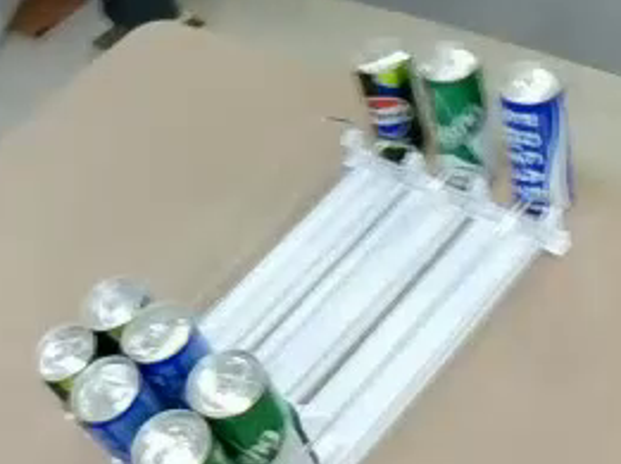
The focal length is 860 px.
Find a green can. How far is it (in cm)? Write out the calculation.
Position in the image: (229, 389)
Opposite edges: (223, 443), (282, 399)
Span in the image = sqrt((282 - 223)^2 + (443 - 399)^2) = 74 px
Actual span: about 4.7 cm
Depth = focal length * actual span / span in the image = 860 * 4.7 / 74 = 54.6 cm
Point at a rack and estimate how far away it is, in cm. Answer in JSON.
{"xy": [398, 262], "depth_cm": 73.3}
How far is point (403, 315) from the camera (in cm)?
69.4
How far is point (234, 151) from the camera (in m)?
0.916
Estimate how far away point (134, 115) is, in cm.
103.3
